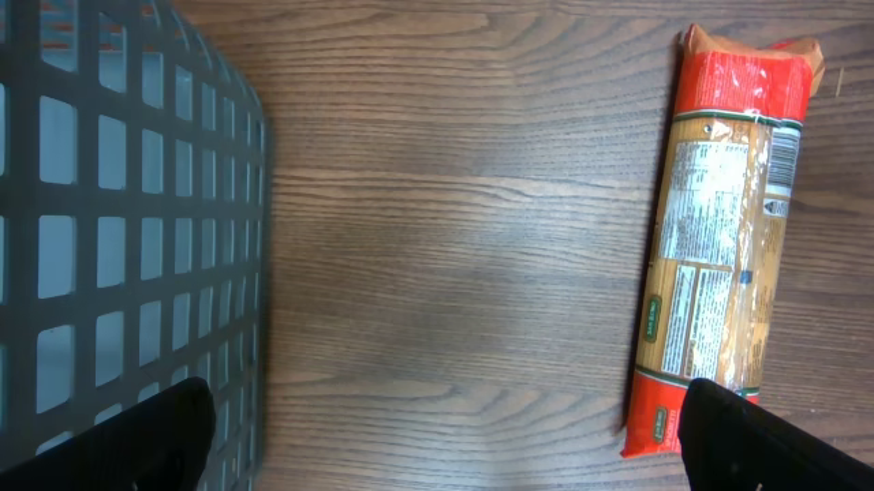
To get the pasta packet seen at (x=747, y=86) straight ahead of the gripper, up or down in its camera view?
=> up
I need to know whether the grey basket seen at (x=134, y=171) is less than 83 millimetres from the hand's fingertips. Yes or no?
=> no
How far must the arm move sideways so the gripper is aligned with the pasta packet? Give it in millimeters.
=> right: 203
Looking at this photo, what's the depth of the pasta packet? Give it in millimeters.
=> 289
